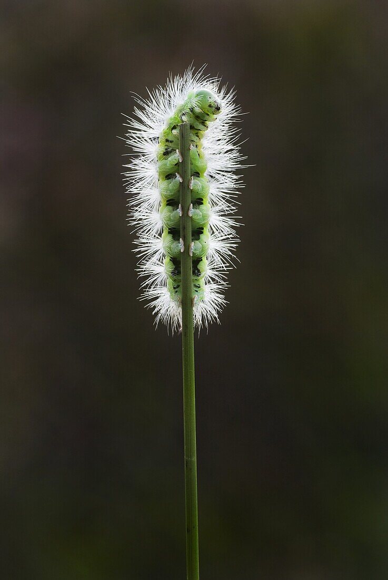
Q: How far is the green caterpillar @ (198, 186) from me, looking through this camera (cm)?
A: ~12.0 cm
